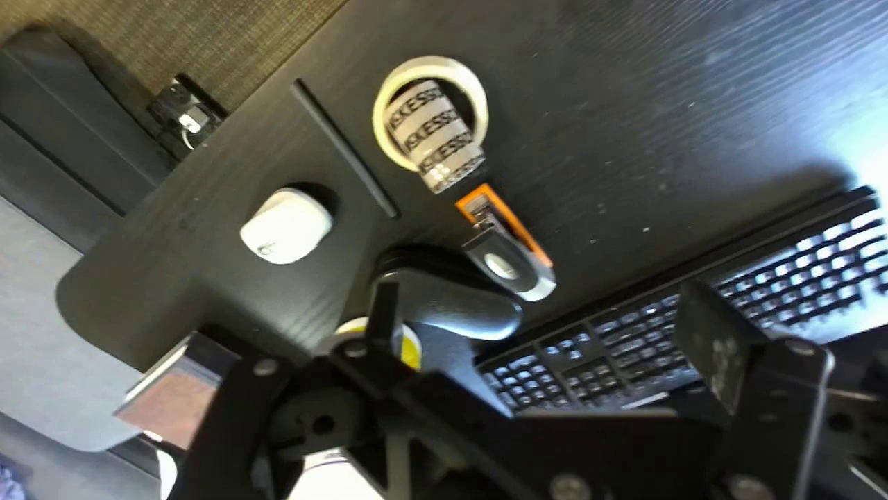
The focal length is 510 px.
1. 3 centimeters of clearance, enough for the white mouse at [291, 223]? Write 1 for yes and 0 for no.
0
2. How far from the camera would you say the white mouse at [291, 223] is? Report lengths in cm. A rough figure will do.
48 centimeters
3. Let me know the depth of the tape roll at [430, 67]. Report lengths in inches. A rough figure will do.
16 inches
